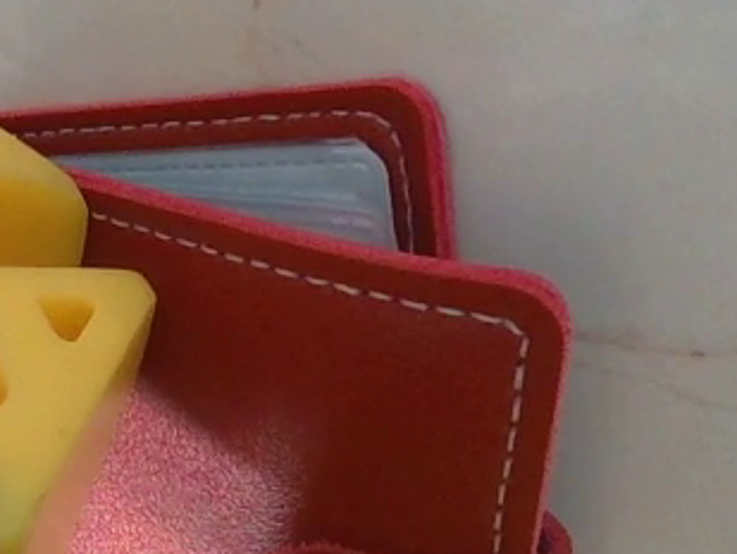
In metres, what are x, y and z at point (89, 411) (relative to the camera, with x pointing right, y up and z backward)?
(-0.022, -0.010, -0.070)

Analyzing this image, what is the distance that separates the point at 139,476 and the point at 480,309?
0.049m

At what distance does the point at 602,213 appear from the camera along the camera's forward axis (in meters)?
0.090

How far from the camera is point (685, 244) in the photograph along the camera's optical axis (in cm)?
8.8

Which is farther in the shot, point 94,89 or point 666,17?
point 94,89

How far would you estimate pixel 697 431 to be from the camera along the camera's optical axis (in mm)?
94

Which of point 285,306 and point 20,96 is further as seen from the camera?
point 20,96

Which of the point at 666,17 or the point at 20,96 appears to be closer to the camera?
the point at 666,17

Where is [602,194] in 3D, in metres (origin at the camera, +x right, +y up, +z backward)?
(0.021, 0.007, -0.089)

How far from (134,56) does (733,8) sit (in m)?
0.060

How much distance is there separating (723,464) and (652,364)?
12 millimetres

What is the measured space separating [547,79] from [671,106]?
0.035 feet

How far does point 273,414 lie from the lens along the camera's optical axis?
0.093 metres

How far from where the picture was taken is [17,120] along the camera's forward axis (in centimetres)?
11.0

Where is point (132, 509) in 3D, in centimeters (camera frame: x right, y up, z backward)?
(-2.8, -2.8, -10.9)

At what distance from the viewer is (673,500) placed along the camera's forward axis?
97mm

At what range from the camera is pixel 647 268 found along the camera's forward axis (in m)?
0.090

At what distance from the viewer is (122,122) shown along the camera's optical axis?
0.342 feet

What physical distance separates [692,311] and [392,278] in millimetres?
29

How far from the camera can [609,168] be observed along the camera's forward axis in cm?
8.8

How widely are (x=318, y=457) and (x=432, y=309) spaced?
0.84 inches
